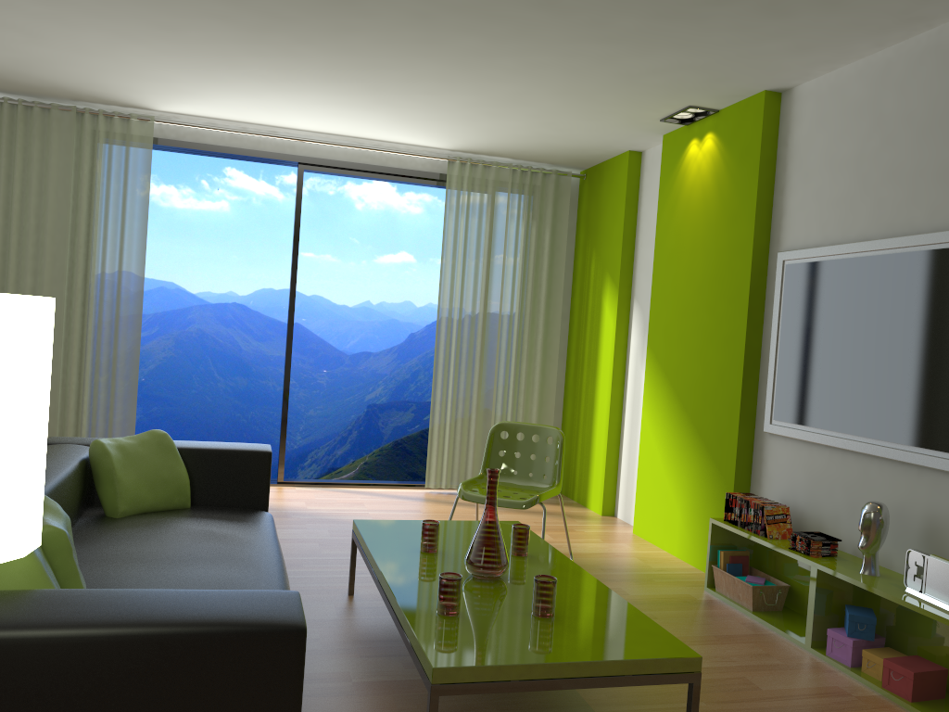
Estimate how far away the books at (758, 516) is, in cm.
404.8
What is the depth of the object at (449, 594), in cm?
261.9
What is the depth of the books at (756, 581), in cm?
401.2
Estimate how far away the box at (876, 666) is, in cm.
321.8
